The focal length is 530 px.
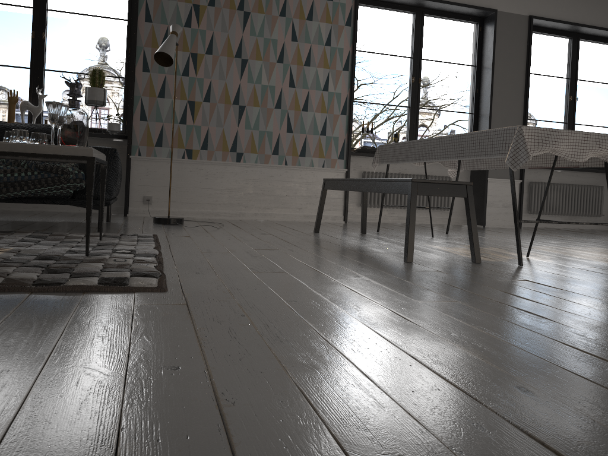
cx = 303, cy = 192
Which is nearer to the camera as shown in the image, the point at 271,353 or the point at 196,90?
the point at 271,353

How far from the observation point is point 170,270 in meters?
2.22

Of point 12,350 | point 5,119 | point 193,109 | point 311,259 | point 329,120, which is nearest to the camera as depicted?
point 12,350

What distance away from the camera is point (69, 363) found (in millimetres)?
1065

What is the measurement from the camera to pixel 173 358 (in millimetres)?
1125

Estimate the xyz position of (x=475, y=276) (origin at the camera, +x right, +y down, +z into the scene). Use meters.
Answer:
(0.80, 0.40, 2.46)

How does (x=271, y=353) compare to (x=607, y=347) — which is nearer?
(x=271, y=353)

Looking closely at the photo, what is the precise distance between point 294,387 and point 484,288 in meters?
1.40

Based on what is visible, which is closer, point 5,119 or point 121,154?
point 121,154

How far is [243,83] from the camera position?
5.50 metres

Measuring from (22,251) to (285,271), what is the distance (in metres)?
1.21

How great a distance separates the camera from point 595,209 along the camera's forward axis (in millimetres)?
7151

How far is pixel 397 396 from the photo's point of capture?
988 mm

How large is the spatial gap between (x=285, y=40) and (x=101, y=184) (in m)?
3.20

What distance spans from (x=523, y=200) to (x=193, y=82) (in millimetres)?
4449

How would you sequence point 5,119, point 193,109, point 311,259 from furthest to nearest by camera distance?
point 5,119, point 193,109, point 311,259

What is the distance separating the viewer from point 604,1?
22.3 feet

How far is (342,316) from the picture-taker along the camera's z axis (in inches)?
61.7

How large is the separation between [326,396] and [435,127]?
4155 centimetres

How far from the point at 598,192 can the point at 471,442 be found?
23.9 ft

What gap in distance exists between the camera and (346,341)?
1.32 m

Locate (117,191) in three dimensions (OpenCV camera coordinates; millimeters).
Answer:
(-1387, -5, 3902)

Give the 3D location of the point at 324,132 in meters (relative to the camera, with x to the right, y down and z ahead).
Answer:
(0.22, -0.65, 5.76)
